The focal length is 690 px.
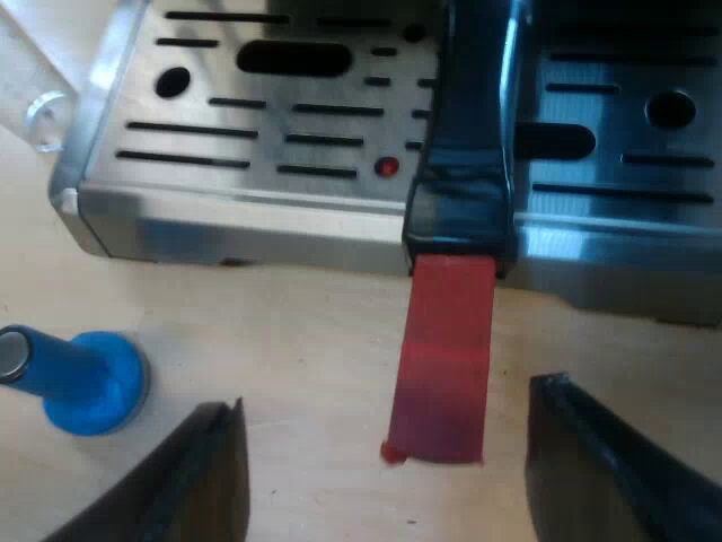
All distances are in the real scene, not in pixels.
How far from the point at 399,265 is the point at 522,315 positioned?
0.06 m

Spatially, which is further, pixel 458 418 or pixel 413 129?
pixel 413 129

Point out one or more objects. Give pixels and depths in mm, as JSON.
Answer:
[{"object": "drip tray", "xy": [281, 123], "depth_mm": 311}, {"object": "small red light", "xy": [388, 167], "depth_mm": 294}]

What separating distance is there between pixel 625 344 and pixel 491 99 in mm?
172

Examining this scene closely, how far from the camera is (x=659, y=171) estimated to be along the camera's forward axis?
0.27 m

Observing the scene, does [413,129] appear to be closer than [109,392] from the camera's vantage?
Yes

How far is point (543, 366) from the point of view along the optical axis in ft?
1.02

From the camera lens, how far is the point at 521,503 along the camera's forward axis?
11.53 inches

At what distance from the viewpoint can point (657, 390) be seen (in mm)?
298

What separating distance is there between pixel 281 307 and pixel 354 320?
0.125 feet

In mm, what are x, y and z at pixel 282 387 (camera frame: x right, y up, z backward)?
(-42, -50, -328)

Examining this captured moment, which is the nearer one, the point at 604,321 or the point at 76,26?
the point at 604,321

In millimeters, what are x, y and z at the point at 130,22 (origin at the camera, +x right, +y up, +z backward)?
(-121, 131, -349)

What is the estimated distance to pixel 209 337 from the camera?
34.3 centimetres

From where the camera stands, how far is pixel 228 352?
1.111 ft

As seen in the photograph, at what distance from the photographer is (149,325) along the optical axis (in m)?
0.35

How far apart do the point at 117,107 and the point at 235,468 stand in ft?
0.88

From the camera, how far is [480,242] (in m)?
0.16
